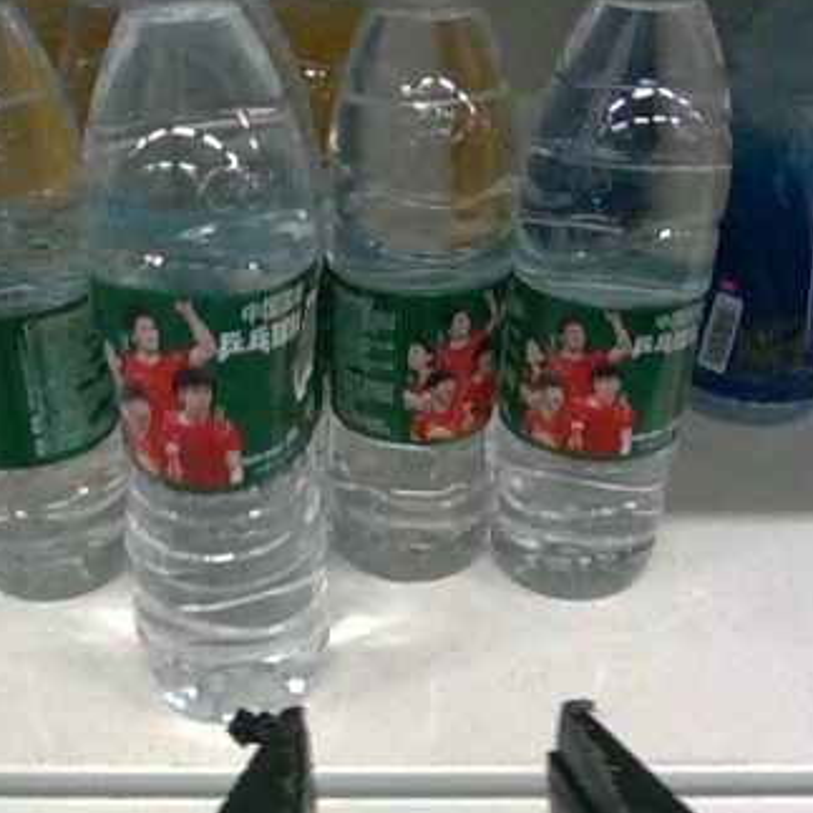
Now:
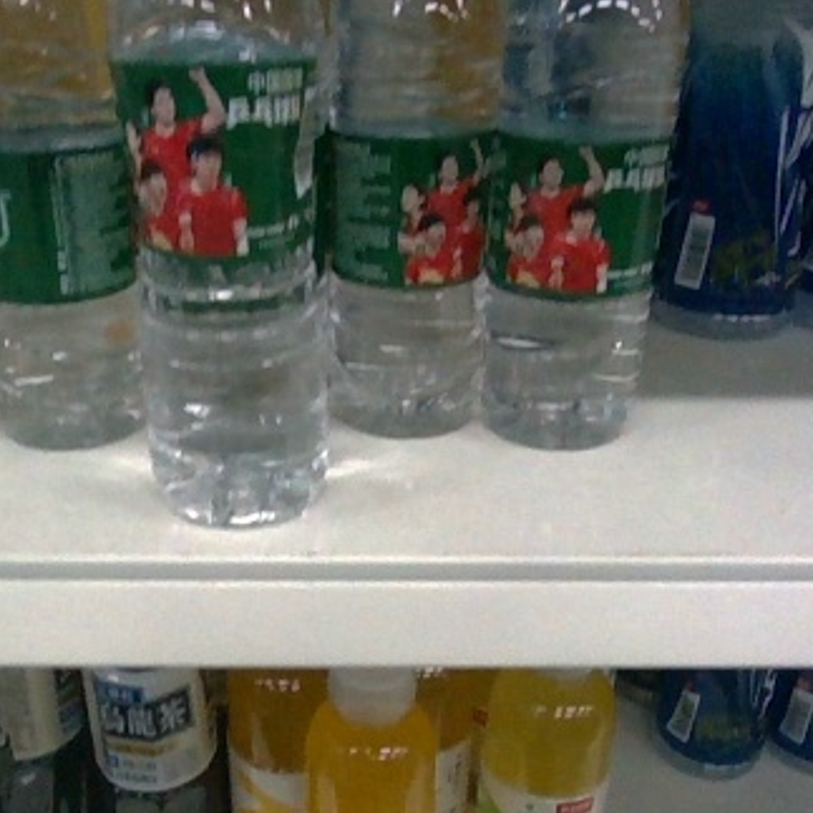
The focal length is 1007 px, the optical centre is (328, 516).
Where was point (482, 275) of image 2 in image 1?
[494, 418]
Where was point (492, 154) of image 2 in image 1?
[506, 300]
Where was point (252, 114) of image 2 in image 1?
[247, 345]
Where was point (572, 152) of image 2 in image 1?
[597, 316]
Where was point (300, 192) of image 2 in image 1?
[299, 394]
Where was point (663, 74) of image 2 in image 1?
[701, 221]
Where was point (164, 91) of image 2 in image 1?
[147, 320]
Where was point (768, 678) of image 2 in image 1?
hidden
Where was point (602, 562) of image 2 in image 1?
hidden
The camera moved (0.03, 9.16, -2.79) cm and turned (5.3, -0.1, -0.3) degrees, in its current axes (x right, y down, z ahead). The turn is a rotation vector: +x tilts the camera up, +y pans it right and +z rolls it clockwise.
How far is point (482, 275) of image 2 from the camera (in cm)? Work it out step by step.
Same point in image 1: (494, 418)
Lens distortion: small
With the camera's turn undone = (494, 418) rotated by (-5.3, 0.1, 0.3) degrees = (495, 512)
Disparity in y = 512 - 275 = 237 px
Pixels from centre = 512 - 516 = -4 px
Depth = (focal length · move down - pixels from centre · move ahead) / disparity = (1007 · 9.16 - (-4) · (-2.79)) / 237 = (9224.12 - 11.16) / 237 = 9212.96 / 237 = 38.9 cm
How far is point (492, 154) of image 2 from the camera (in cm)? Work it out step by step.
Same point in image 1: (506, 300)
Lens distortion: small
With the camera's turn undone = (506, 300) rotated by (-5.3, 0.1, 0.3) degrees = (506, 397)
Disparity in y = 397 - 154 = 243 px
Pixels from centre = 397 - 516 = -119 px
Depth = (focal length · move down - pixels from centre · move ahead) / disparity = (1007 · 9.16 - (-119) · (-2.79)) / 243 = (9224.12 - 332.01) / 243 = 8892.11 / 243 = 36.6 cm
